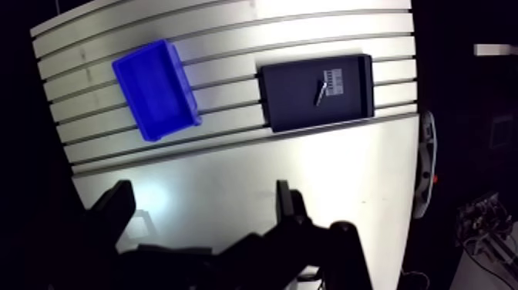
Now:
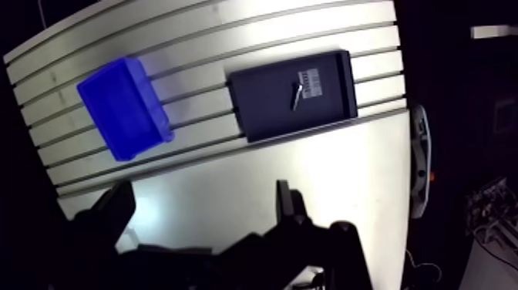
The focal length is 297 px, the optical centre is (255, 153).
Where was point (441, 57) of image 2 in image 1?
[444, 71]
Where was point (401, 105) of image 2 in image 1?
[413, 109]
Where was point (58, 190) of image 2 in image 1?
[74, 168]
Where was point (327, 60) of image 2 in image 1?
[350, 62]
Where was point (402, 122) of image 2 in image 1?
[413, 125]
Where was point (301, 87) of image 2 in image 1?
[326, 85]
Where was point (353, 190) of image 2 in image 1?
[363, 185]
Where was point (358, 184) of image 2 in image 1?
[368, 181]
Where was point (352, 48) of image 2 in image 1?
[374, 54]
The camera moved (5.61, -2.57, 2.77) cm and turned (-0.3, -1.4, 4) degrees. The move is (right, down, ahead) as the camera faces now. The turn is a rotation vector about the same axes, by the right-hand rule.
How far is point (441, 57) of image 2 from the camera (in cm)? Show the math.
In image 1: (444, 71)
Lens distortion: too large to triangulate
Depth ≈ 142.9 cm
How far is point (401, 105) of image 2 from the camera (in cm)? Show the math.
In image 1: (413, 109)
Lens distortion: too large to triangulate
Depth ≈ 54.8 cm
